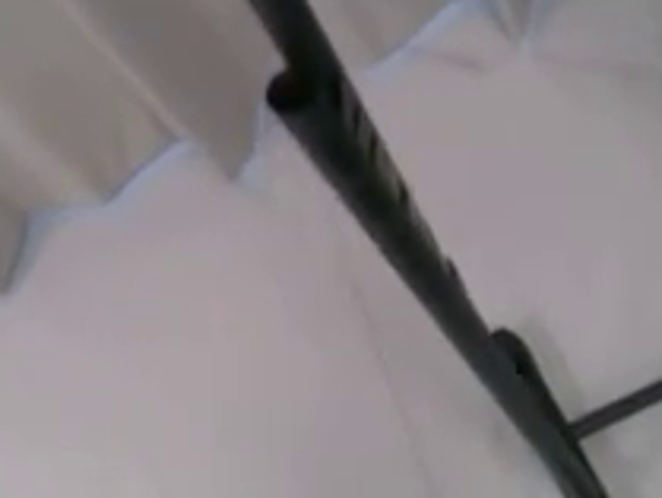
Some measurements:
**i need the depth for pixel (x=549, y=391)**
111.0 centimetres.

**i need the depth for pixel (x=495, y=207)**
123.2 centimetres.

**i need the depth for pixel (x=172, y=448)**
123.3 centimetres.

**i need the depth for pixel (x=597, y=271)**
115.5 centimetres.

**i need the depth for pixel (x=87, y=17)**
110.7 centimetres.

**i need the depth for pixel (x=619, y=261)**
115.0 centimetres.

